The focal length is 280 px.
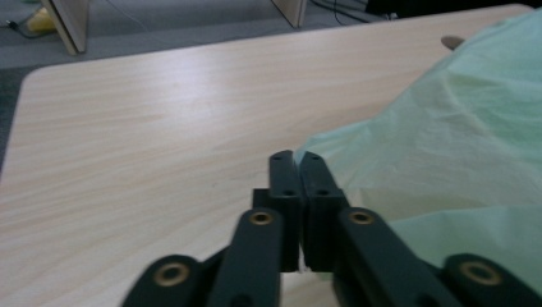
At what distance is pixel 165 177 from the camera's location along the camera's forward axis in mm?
228

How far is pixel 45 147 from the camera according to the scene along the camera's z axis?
0.775ft

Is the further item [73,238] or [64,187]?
[64,187]

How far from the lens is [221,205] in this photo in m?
0.216

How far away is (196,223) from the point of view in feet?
0.674

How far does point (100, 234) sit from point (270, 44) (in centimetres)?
29.1

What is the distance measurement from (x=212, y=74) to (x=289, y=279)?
23.1 cm

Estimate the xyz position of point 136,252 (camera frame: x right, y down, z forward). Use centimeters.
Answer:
(-9.2, 6.8, 18.9)

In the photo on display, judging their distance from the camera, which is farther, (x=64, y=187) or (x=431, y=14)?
(x=431, y=14)

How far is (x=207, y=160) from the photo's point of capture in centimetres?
24.1

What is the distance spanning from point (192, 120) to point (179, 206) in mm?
92

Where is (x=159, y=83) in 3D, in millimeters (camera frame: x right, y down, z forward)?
(-120, -76, 299)

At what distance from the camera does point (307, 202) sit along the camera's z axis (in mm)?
81

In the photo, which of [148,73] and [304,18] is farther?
[304,18]

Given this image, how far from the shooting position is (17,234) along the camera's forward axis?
0.624 feet

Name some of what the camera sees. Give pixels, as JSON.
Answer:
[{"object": "green bag", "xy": [448, 147]}]

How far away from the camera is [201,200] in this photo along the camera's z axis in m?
0.217

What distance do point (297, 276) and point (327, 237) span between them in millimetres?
125
